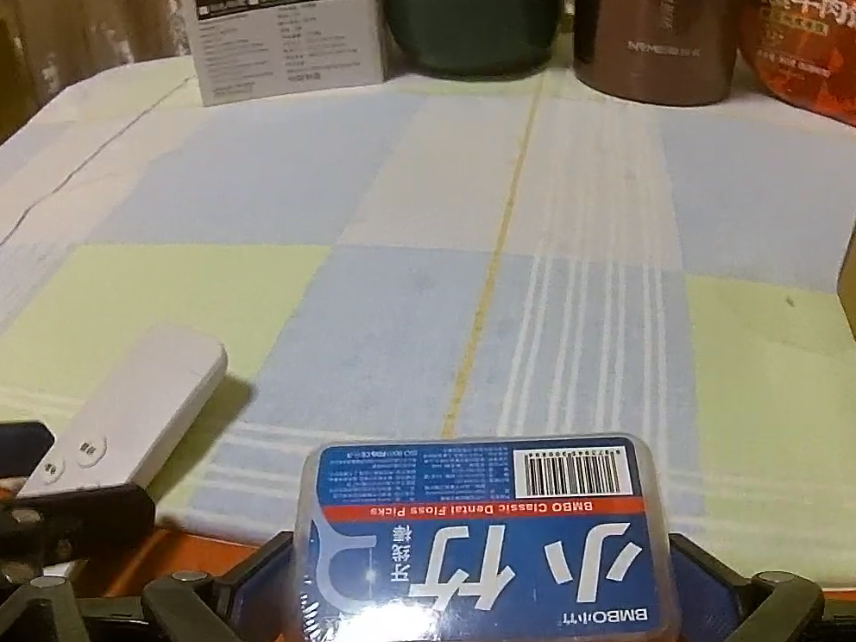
Which side should I shove the white remote from, left or right, so it slides out of the frame across the more distant side edge?
Answer:
left
Starting at the middle of the photo, does the path to the white remote head away from or towards the right border?
Answer:
away from
